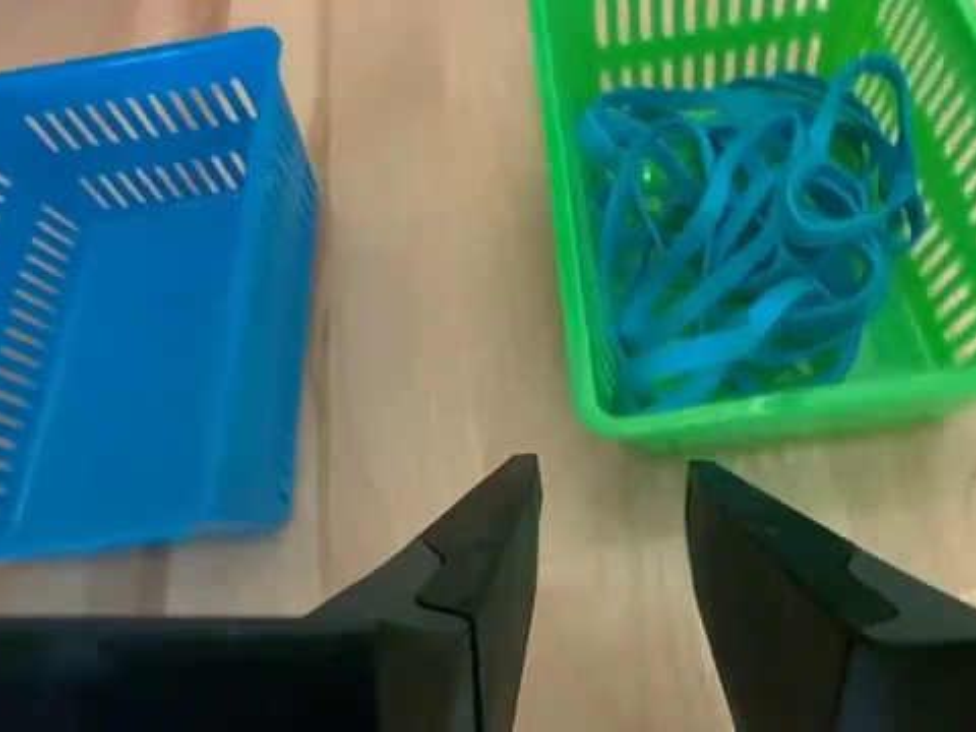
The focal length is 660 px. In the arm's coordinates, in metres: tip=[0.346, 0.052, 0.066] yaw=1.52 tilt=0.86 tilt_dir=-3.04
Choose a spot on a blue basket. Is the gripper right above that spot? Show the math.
Blue basket: pixel (108, 175)
Going straight down, the gripper lands at: (641, 562)
Error right in the picture ≈ -0.178 m
Error up in the picture ≈ 0.131 m
Picture right, in the arm's axes = (cos(yaw), sin(yaw)) = (cos(1.52), sin(1.52)) = (0.051, 0.999)
Picture up, in the arm's axes = (-sin(yaw), cos(yaw)) = (-0.999, 0.051)
Move = error right × picture right + error up × picture up = -0.178 × (0.051, 0.999) + 0.131 × (-0.999, 0.051) = (-0.140, -0.171) m
Target = tip + move = (0.346, 0.052) + (-0.140, -0.171) = (0.206, -0.119) m
Distance to move = √((-0.140)² + (-0.171)²) = 0.221 m
Lined up (within 0.02 m)? 0.221 ≥ 0.02, so no
